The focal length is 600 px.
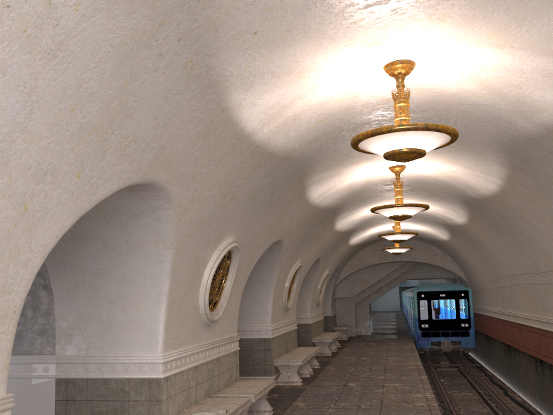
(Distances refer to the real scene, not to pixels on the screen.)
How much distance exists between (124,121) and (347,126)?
3.88 m

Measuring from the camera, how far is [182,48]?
4.12 m

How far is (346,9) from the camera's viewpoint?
4590 millimetres

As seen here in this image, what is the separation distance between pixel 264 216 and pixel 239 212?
50.6 inches

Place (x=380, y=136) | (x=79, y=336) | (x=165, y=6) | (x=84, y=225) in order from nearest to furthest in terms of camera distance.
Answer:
(x=165, y=6) < (x=380, y=136) < (x=84, y=225) < (x=79, y=336)

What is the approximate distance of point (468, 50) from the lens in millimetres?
5413

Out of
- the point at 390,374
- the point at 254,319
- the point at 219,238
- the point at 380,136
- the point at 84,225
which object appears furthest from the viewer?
the point at 390,374

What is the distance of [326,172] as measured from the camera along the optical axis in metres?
9.56

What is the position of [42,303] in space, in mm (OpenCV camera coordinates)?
(-2700, 1111, 6904)

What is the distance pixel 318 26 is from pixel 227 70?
791 mm

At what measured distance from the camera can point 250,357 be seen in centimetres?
1241

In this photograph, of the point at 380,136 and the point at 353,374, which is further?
the point at 353,374

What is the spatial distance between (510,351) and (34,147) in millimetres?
16323

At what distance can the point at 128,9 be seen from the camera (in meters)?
3.44

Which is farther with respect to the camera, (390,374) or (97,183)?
(390,374)

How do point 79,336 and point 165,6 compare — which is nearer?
point 165,6

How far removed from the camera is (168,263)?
6505 mm

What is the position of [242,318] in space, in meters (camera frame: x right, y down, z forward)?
(-0.71, 2.33, 12.56)

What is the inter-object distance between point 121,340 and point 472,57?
4704mm

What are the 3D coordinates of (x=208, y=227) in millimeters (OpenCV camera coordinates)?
(-813, 244, 7200)

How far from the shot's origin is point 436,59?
5.71 m

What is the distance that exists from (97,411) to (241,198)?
3.02 meters

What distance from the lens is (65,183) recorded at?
4090 millimetres
